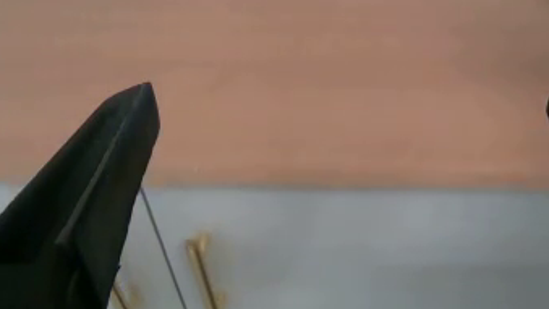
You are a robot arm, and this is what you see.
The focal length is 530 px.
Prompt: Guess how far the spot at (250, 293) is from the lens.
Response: approx. 46.5 cm

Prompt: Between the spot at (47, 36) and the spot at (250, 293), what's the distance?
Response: approx. 28.8 cm

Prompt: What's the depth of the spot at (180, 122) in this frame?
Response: approx. 38.4 cm

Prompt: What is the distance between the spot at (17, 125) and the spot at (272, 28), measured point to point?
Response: approx. 21.7 cm

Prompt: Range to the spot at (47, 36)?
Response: approx. 47.8 cm

